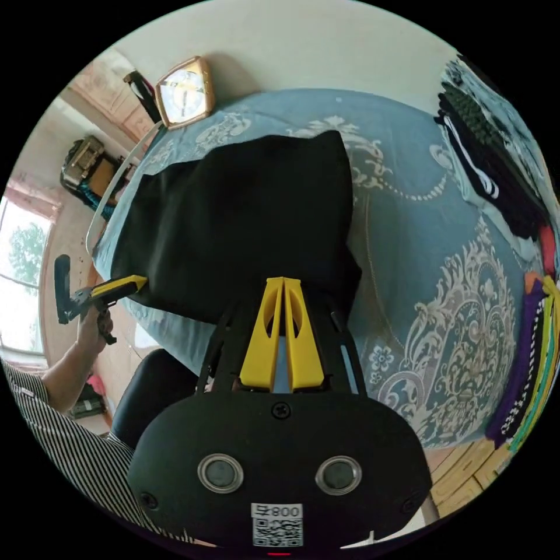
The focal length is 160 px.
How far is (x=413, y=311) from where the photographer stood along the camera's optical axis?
0.260 metres

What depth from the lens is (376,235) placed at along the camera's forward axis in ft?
0.997

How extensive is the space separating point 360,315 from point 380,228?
0.191 metres

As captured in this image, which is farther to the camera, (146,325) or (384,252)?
(146,325)

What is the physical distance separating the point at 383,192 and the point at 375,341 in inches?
13.44

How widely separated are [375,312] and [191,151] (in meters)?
0.969

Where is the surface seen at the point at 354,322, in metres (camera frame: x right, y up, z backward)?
(0.139, -0.071, -0.287)

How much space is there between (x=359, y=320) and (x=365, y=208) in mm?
247

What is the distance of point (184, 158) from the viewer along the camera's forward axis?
56.0 cm

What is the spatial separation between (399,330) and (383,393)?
13.1 cm

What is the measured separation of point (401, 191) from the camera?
0.992 feet

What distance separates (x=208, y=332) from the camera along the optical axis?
0.340 metres

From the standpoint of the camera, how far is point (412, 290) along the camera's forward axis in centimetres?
26.7

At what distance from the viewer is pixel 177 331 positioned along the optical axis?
0.359m

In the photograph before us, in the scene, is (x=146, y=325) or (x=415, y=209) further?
(x=146, y=325)

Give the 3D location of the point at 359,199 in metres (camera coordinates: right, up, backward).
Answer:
(0.182, 0.200, -0.327)

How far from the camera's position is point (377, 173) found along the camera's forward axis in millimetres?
326

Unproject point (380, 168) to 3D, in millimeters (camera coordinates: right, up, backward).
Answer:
(266, 312, -325)

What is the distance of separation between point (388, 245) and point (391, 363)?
23.7 cm

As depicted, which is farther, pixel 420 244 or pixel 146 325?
pixel 146 325

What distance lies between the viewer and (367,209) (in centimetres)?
31.9
